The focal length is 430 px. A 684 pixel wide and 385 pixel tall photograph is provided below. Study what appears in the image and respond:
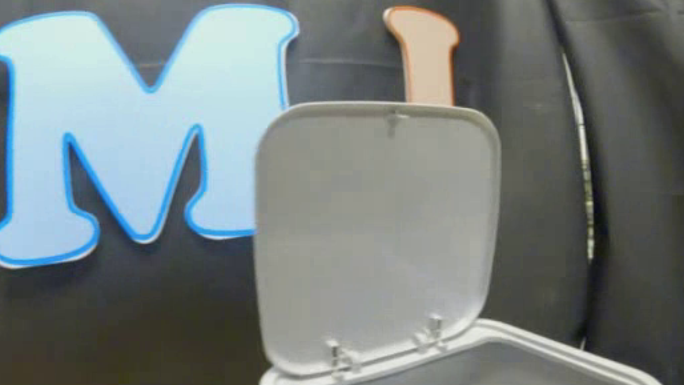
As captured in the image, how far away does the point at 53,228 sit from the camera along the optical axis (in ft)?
1.280

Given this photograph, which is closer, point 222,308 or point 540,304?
point 222,308

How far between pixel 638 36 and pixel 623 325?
0.627m

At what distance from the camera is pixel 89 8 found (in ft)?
1.358

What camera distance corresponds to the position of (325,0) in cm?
58.3

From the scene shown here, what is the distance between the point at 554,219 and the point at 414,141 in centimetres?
55.3

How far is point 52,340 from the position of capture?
0.389 metres

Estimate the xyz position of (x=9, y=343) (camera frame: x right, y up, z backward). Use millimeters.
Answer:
(-392, -191, -359)

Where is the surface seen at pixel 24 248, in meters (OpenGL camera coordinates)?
(-0.351, -0.061, -0.374)

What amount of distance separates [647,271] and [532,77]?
467mm

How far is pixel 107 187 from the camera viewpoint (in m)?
0.425

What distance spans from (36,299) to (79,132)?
22.4 centimetres

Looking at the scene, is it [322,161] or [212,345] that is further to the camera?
[212,345]

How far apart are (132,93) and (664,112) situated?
2.740 feet

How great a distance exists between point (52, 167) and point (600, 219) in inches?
34.83

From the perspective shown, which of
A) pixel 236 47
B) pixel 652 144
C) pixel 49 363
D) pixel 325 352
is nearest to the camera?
pixel 325 352

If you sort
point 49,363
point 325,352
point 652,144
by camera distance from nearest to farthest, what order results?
1. point 325,352
2. point 49,363
3. point 652,144

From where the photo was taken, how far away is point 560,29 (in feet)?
2.467

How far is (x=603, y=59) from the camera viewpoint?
68.1cm

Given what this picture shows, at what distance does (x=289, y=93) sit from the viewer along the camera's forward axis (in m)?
0.540

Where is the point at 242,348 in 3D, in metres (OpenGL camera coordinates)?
(-0.128, -0.229, -0.509)

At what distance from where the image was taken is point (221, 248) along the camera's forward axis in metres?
0.504
